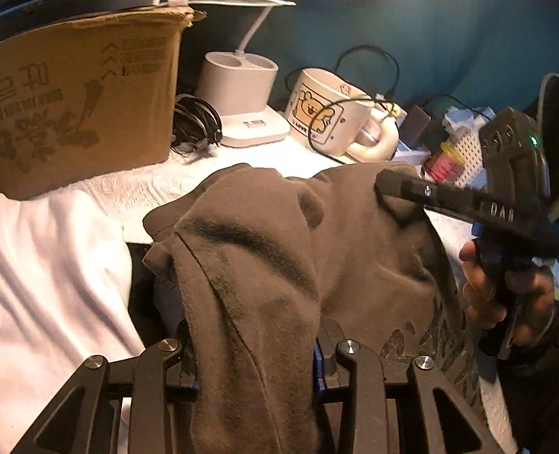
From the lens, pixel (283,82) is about 29.1 centimetres away.
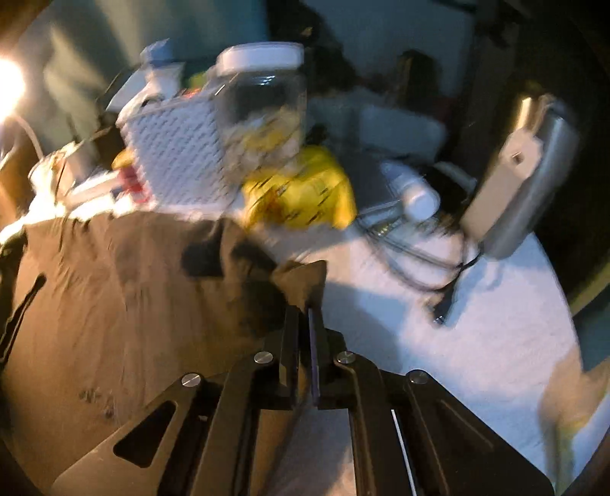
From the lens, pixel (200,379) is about 6.3 centimetres away.
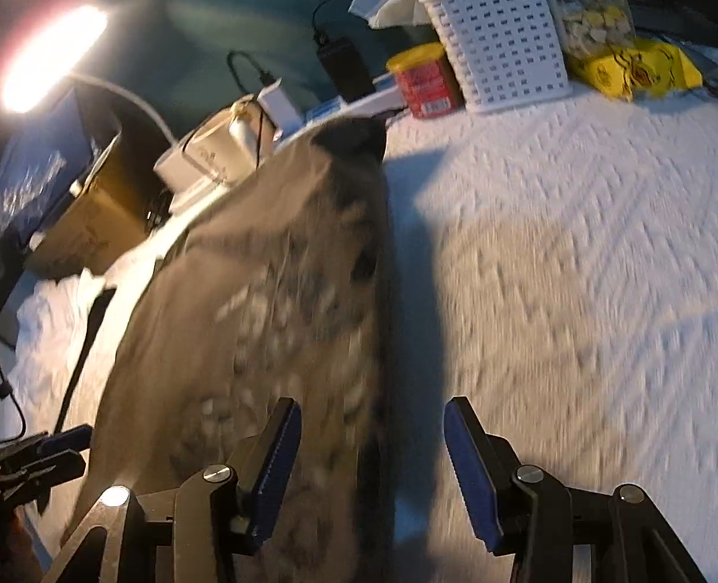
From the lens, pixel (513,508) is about 6.4 centimetres away.
